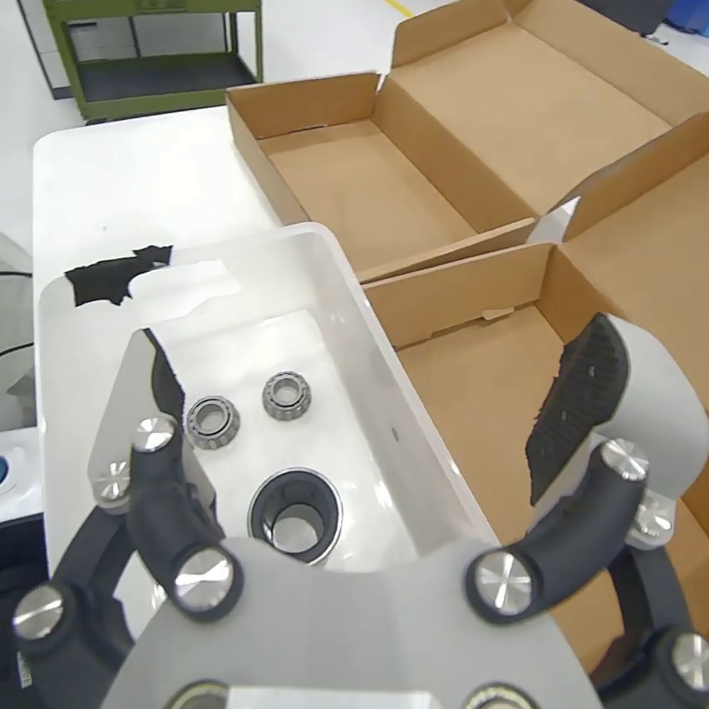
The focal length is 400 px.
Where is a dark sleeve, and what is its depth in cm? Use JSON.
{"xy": [294, 514], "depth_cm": 27.6}
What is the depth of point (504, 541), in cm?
28.0
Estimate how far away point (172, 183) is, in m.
0.452
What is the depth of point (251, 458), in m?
0.294
